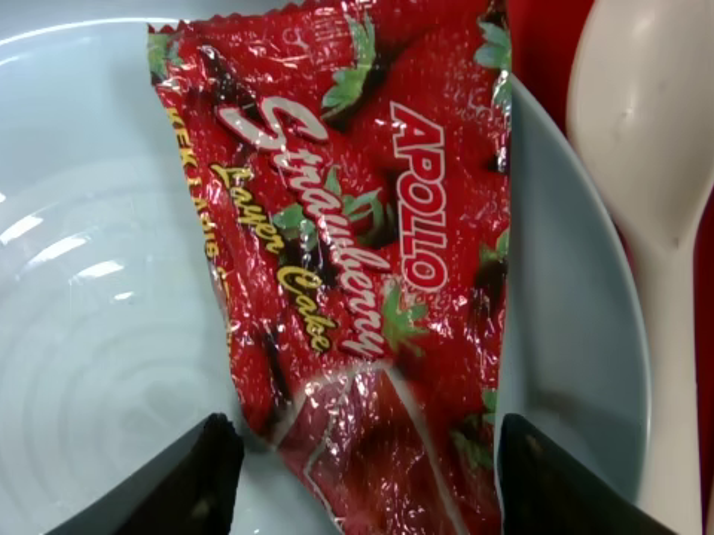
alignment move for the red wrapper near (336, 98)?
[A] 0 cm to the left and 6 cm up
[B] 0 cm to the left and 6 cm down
[A] 0 cm to the left and 6 cm up
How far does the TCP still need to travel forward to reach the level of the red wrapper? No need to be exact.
1 cm
